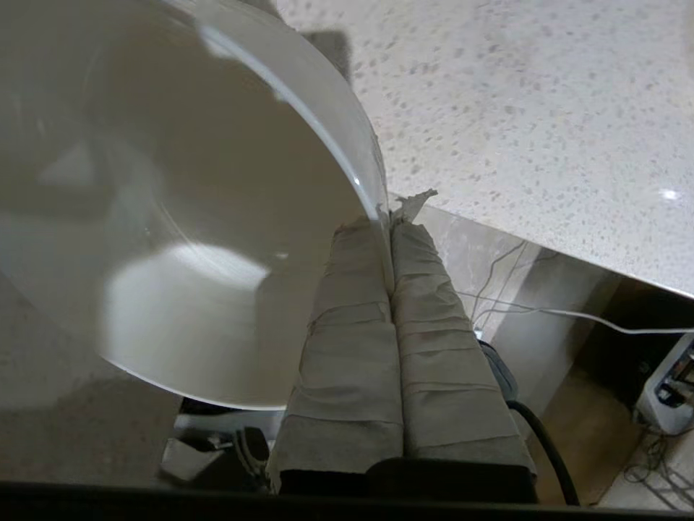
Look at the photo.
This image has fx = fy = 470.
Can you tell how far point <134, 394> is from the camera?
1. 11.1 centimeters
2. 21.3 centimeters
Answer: 2.
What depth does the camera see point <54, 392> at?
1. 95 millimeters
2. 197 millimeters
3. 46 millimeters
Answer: 2.
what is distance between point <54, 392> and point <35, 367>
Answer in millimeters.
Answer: 15 millimeters
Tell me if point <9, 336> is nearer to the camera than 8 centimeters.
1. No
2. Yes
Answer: 1.
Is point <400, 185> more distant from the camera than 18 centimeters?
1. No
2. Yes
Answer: 2.
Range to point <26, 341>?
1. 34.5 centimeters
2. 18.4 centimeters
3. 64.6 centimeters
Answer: 2.
